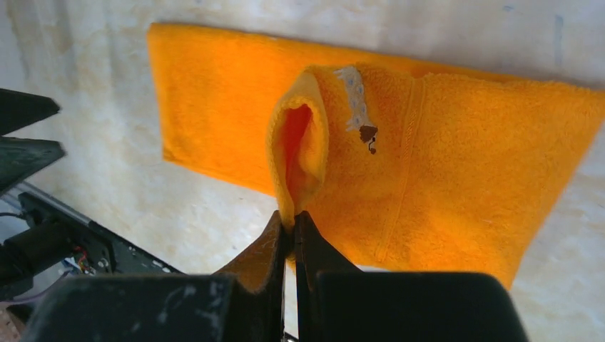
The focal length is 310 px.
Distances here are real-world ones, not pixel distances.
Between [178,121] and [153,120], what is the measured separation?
0.132ft

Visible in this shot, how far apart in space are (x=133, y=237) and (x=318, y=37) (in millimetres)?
356

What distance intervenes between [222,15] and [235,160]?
0.369ft

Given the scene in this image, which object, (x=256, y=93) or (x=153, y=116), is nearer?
(x=256, y=93)

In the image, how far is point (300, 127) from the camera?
0.128m

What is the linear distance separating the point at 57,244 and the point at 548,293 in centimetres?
57.0

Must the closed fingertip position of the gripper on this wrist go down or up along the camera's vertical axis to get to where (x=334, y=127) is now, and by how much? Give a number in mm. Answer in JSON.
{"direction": "up", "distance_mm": 43}

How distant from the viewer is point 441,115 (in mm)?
170

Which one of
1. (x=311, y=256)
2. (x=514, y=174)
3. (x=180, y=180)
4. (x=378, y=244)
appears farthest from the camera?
(x=180, y=180)

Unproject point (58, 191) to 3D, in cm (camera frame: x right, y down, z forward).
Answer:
(-35.5, 2.7, 44.3)

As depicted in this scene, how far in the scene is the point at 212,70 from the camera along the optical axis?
23.9 cm

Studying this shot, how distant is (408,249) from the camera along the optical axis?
0.651 feet

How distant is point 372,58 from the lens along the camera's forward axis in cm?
19.0

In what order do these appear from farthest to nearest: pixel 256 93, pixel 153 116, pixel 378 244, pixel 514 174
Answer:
1. pixel 153 116
2. pixel 256 93
3. pixel 378 244
4. pixel 514 174

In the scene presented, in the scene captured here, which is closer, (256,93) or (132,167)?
(256,93)

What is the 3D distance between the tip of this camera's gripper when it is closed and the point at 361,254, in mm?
71

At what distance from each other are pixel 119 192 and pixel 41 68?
160 millimetres

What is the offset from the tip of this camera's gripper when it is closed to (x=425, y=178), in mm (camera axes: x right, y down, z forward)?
(77, -17, 34)

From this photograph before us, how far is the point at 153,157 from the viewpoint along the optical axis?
0.321 m

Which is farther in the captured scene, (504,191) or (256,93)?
(256,93)

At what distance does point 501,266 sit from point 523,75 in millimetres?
113

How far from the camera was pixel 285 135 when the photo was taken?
0.122 metres

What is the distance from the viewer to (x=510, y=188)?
0.561ft

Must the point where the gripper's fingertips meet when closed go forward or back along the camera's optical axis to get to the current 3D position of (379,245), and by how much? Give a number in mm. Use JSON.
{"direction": "forward", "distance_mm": 49}

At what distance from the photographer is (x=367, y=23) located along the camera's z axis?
7.32 inches

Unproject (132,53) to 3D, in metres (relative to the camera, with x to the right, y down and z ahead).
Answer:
(-0.154, -0.108, 0.275)

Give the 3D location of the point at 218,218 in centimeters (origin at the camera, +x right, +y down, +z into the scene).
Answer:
(-8.7, 4.7, 31.7)
